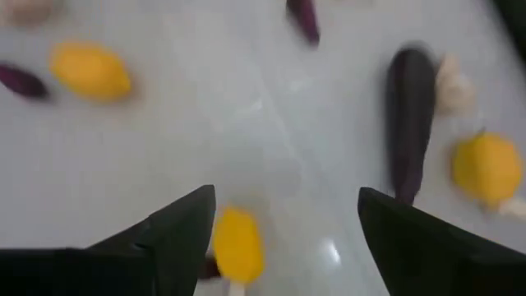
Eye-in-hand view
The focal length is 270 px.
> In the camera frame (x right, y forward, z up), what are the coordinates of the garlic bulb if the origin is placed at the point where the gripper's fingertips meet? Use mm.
(172, 141, 82)
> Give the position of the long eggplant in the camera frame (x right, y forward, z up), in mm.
(138, 251, 32)
